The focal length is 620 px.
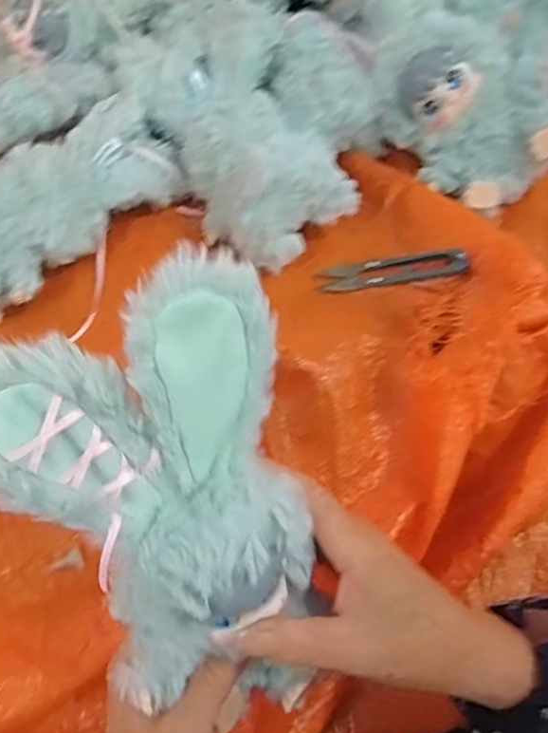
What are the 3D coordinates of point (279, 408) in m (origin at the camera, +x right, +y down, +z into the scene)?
(0.001, 0.028, 0.411)

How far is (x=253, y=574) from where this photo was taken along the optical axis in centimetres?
24.9

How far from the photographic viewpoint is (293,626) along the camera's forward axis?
266 mm

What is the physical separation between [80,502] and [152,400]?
4.9 centimetres

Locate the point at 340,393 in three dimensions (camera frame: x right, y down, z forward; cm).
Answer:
(4.1, 1.8, 41.3)

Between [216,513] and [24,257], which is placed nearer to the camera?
[216,513]

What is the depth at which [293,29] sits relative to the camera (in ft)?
1.776

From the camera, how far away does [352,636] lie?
275 mm

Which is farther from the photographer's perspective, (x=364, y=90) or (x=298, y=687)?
(x=364, y=90)

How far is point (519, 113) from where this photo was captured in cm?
47.8

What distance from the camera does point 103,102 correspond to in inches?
19.68

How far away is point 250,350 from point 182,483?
0.062 metres

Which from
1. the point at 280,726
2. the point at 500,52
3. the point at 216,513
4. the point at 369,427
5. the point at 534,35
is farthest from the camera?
the point at 534,35

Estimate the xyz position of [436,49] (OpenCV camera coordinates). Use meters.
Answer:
(0.114, -0.228, 0.475)

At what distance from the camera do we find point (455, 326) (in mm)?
427

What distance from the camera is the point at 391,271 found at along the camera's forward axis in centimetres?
46.6

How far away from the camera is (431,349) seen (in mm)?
424

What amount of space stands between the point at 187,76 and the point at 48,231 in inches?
6.78

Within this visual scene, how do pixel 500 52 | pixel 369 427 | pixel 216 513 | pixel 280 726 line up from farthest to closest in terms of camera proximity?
pixel 500 52, pixel 369 427, pixel 280 726, pixel 216 513

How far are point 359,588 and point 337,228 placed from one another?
30.0 centimetres

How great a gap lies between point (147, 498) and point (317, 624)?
94 mm

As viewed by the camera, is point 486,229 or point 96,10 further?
point 96,10

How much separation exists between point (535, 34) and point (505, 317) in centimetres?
27.7
